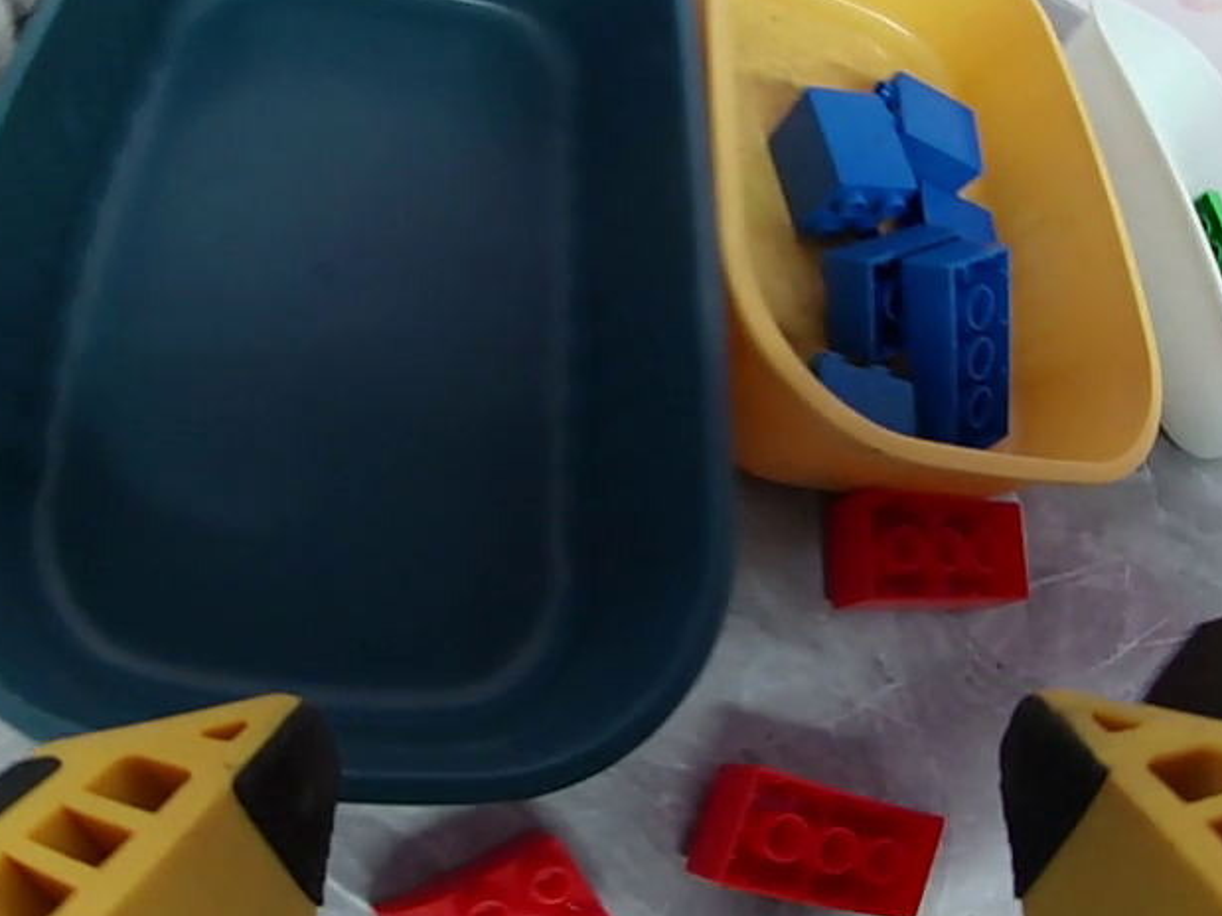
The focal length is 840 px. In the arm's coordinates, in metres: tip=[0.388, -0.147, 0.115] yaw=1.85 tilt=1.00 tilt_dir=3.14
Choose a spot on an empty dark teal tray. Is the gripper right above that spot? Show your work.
Empty dark teal tray: at (305, 295)
Spot straight below the gripper: (581, 739)
Offset right in the image ≈ -0.060 m
Offset up in the image ≈ 0.103 m
Image right, in the arm's axes = (cos(yaw), sin(yaw)) = (cos(1.85), sin(1.85)) = (-0.276, 0.961)
Image up, in the arm's axes = (-sin(yaw), cos(yaw)) = (-0.961, -0.276)
Move = offset right * image right + offset up * image up = -0.060 * (-0.276, 0.961) + 0.103 * (-0.961, -0.276) = (-0.082, -0.086) m
Target = tip + move = (0.388, -0.147) + (-0.082, -0.086) = (0.306, -0.233) m
Distance to move = sqrt((-0.082)^2 + (-0.086)^2) = 0.119 m
Lined up (within 0.02 m)? 0.119 >= 0.02, so no
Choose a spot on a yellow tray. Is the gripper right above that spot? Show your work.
Yellow tray: at (1094, 393)
Spot straight below the gripper: (581, 739)
Offset right in the image ≈ 0.183 m
Offset up in the image ≈ 0.101 m
Image right, in the arm's axes = (cos(yaw), sin(yaw)) = (cos(1.85), sin(1.85)) = (-0.276, 0.961)
Image up, in the arm's axes = (-sin(yaw), cos(yaw)) = (-0.961, -0.276)
Move = offset right * image right + offset up * image up = 0.183 * (-0.276, 0.961) + 0.101 * (-0.961, -0.276) = (-0.148, 0.148) m
Target = tip + move = (0.388, -0.147) + (-0.148, 0.148) = (0.240, 0.001) m
Distance to move = sqrt((-0.148)^2 + 0.148^2) = 0.209 m
Lined up (within 0.02 m)? 0.209 >= 0.02, so no
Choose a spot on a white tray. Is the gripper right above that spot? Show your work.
White tray: at (1169, 174)
Spot straight below the gripper: (581, 739)
Offset right in the image ≈ 0.251 m
Offset up in the image ≈ 0.203 m
Image right, in the arm's axes = (cos(yaw), sin(yaw)) = (cos(1.85), sin(1.85)) = (-0.276, 0.961)
Image up, in the arm's axes = (-sin(yaw), cos(yaw)) = (-0.961, -0.276)
Move = offset right * image right + offset up * image up = 0.251 * (-0.276, 0.961) + 0.203 * (-0.961, -0.276) = (-0.264, 0.185) m
Target = tip + move = (0.388, -0.147) + (-0.264, 0.185) = (0.124, 0.038) m
Distance to move = sqrt((-0.264)^2 + 0.185^2) = 0.322 m
Lined up (within 0.02 m)? 0.322 >= 0.02, so no
